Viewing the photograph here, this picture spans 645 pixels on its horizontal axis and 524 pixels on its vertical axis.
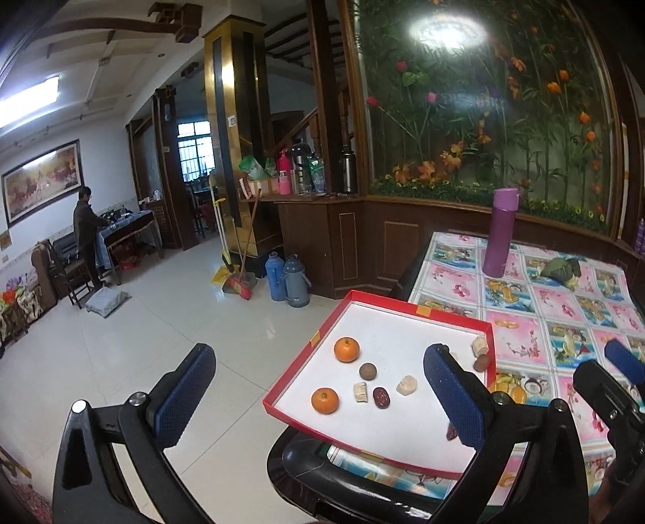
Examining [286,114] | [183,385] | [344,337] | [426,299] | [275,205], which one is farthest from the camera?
[286,114]

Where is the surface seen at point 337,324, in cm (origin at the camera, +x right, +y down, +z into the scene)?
(3.0, 8.6, 41.0)

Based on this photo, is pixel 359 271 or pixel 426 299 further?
pixel 359 271

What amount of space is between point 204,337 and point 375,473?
1.675 meters

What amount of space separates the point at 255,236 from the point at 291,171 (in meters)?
0.680

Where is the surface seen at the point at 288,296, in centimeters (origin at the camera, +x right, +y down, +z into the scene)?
(-23.8, 17.5, 185.3)

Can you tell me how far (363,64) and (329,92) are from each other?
0.324 m

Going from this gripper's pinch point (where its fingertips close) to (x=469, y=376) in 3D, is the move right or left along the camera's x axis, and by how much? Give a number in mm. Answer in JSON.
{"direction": "right", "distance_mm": 58}

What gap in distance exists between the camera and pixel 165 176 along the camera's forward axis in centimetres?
284.3

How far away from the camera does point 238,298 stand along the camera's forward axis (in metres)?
2.028

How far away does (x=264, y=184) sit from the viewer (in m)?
1.870

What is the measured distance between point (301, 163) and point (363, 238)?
2.472ft

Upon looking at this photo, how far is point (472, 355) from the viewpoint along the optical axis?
319 millimetres

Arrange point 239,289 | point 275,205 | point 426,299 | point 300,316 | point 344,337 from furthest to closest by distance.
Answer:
point 275,205
point 239,289
point 300,316
point 426,299
point 344,337

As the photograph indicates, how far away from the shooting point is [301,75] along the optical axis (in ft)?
12.008

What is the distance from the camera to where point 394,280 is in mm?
1717

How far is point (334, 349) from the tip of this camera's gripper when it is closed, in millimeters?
217

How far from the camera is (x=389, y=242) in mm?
1608

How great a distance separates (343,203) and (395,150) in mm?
495

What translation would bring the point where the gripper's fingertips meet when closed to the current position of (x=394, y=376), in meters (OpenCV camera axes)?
(0.102, 0.105, 0.175)

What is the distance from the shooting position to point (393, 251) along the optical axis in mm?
1623

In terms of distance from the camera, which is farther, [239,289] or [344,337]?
[239,289]

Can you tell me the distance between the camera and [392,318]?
41.3 cm

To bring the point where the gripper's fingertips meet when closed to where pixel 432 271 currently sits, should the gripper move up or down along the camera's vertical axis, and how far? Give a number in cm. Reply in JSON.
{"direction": "up", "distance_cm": 3.7}

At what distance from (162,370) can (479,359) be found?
1698 millimetres

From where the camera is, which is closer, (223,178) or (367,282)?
(367,282)

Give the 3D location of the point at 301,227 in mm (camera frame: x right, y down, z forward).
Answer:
(-131, -322, 1737)
